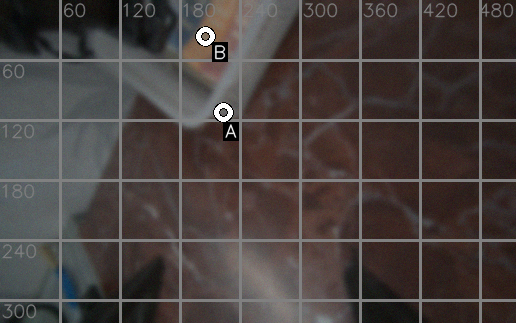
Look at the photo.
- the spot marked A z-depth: 238 mm
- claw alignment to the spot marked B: left: 72 mm, up: 126 mm
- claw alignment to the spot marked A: left: 34 mm, up: 35 mm
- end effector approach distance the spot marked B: 293 mm
